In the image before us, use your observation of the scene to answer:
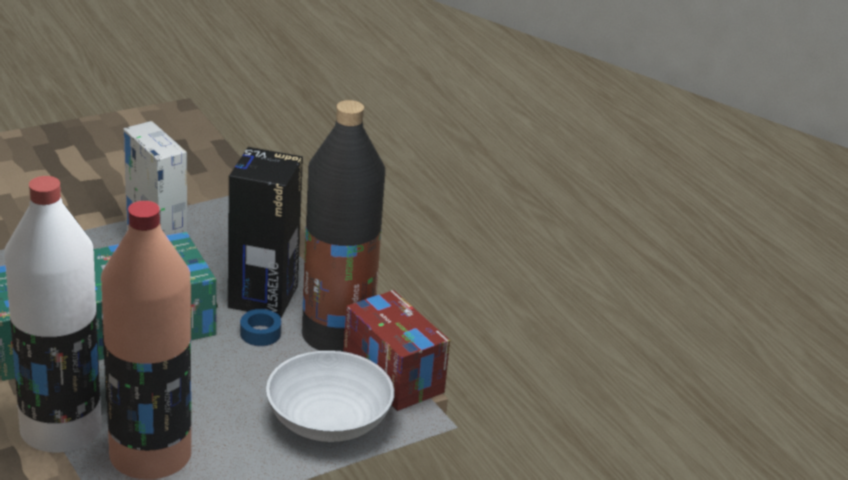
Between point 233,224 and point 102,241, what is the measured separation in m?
0.26

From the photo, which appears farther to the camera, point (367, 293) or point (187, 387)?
point (367, 293)

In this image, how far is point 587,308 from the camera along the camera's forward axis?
3.60 m

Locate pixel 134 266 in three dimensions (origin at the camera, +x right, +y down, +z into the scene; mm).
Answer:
(-283, 26, 1520)

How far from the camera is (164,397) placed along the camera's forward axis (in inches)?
62.83

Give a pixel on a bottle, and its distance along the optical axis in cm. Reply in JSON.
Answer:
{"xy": [341, 228], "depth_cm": 175.8}

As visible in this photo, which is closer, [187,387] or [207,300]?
[187,387]

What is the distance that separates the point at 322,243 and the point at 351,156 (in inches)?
4.50

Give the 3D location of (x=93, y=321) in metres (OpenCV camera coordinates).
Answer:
(-0.345, 0.085, 1.623)

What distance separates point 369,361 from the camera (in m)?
1.78

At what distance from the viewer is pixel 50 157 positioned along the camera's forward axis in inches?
86.09

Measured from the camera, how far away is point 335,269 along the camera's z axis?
70.44 inches

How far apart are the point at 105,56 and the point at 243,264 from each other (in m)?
2.75

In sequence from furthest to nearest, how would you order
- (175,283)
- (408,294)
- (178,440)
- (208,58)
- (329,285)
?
(208,58), (408,294), (329,285), (178,440), (175,283)

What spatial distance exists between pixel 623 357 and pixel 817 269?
66.2cm

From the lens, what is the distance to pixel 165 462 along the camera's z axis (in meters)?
1.64

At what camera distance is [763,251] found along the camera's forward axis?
3.87 meters

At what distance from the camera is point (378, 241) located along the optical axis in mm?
1802
